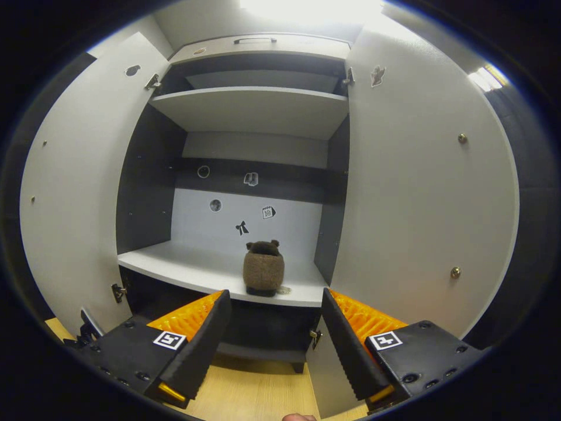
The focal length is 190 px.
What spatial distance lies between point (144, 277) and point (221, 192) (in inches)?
15.42

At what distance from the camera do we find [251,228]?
1.916 ft

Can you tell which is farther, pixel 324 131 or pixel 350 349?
pixel 324 131

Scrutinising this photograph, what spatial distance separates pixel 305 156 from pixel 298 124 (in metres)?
0.130

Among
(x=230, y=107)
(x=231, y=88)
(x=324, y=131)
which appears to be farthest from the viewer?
(x=324, y=131)

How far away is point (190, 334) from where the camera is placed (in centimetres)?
7.4

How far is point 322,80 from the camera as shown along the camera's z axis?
42.4 centimetres

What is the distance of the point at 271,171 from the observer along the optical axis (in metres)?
0.581

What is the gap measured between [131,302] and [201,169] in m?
0.517

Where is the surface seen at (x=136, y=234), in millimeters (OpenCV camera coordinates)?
(-389, 70, 392)

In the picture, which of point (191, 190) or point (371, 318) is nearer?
point (371, 318)

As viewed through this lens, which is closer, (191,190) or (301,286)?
(301,286)

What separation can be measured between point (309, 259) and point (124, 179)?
1.960 ft

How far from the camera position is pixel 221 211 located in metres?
0.580

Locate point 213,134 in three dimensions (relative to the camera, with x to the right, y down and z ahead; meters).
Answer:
(-0.233, -0.303, 0.573)

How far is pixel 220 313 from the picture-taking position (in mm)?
113

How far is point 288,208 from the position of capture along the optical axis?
0.585 metres

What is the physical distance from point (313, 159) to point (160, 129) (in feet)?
1.612

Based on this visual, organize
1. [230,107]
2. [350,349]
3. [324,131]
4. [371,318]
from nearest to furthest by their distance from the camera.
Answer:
1. [350,349]
2. [371,318]
3. [230,107]
4. [324,131]

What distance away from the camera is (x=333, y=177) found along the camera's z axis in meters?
0.470

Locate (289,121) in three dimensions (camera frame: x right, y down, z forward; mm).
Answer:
(26, -285, 477)

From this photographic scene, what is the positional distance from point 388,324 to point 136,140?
56.3 cm

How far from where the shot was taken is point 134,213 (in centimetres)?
37.9
